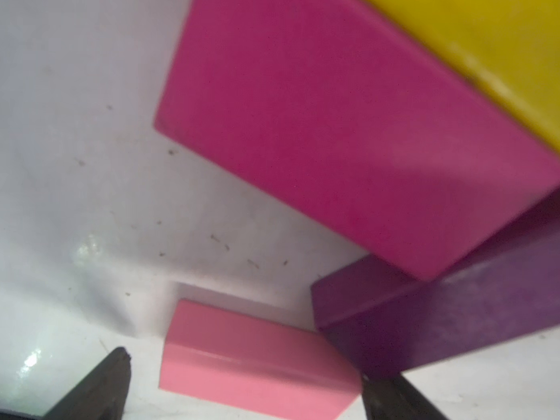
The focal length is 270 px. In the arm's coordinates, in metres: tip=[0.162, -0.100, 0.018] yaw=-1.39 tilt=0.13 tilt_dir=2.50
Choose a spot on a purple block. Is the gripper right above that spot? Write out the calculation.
Purple block: at (492, 306)
Going straight down, the gripper lands at: (247, 363)
Offset right in the picture ≈ 0.053 m
Offset up in the picture ≈ 0.047 m
Picture right, in the arm's axes = (cos(yaw), sin(yaw)) = (cos(-1.39), sin(-1.39)) = (0.180, -0.984)
Picture up, in the arm's axes = (-sin(yaw), cos(yaw)) = (0.984, 0.180)
Move = offset right × picture right + offset up × picture up = 0.053 × (0.180, -0.984) + 0.047 × (0.984, 0.180) = (0.056, -0.044) m
Target = tip + move = (0.162, -0.100) + (0.056, -0.044) = (0.218, -0.144) m
Distance to move = √(0.056² + (-0.044)²) = 0.071 m
Lined up (within 0.02 m)? 0.071 ≥ 0.02, so no
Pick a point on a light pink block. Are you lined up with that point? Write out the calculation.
Light pink block: at (255, 361)
Going straight down, the gripper lands at: (247, 363)
Offset right in the picture ≈ 0.004 m
Offset up in the picture ≈ 0.018 m
Picture right, in the arm's axes = (cos(yaw), sin(yaw)) = (cos(-1.39), sin(-1.39)) = (0.180, -0.984)
Picture up, in the arm's axes = (-sin(yaw), cos(yaw)) = (0.984, 0.180)
Move = offset right × picture right + offset up × picture up = 0.004 × (0.180, -0.984) + 0.018 × (0.984, 0.180) = (0.018, -0.001) m
Target = tip + move = (0.162, -0.100) + (0.018, -0.001) = (0.180, -0.101) m
Distance to move = √(0.018² + (-0.001)²) = 0.018 m
Lined up (within 0.02 m)? 0.018 < 0.02, so yes
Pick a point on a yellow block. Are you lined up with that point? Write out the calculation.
Yellow block: at (514, 45)
Going straight down, the gripper lands at: (247, 363)
Offset right in the picture ≈ 0.035 m
Offset up in the picture ≈ 0.091 m
Picture right, in the arm's axes = (cos(yaw), sin(yaw)) = (cos(-1.39), sin(-1.39)) = (0.180, -0.984)
Picture up, in the arm's axes = (-sin(yaw), cos(yaw)) = (0.984, 0.180)
Move = offset right × picture right + offset up × picture up = 0.035 × (0.180, -0.984) + 0.091 × (0.984, 0.180) = (0.096, -0.018) m
Target = tip + move = (0.162, -0.100) + (0.096, -0.018) = (0.258, -0.118) m
Distance to move = √(0.096² + (-0.018)²) = 0.098 m
Lined up (within 0.02 m)? 0.098 ≥ 0.02, so no
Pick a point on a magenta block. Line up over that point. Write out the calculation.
Magenta block: at (347, 132)
Going straight down, the gripper lands at: (247, 363)
Offset right in the picture ≈ 0.017 m
Offset up in the picture ≈ 0.081 m
Picture right, in the arm's axes = (cos(yaw), sin(yaw)) = (cos(-1.39), sin(-1.39)) = (0.180, -0.984)
Picture up, in the arm's axes = (-sin(yaw), cos(yaw)) = (0.984, 0.180)
Move = offset right × picture right + offset up × picture up = 0.017 × (0.180, -0.984) + 0.081 × (0.984, 0.180) = (0.083, -0.002) m
Target = tip + move = (0.162, -0.100) + (0.083, -0.002) = (0.245, -0.102) m
Distance to move = √(0.083² + (-0.002)²) = 0.083 m
Already lined up (within 0.02 m)? 0.083 ≥ 0.02, so no
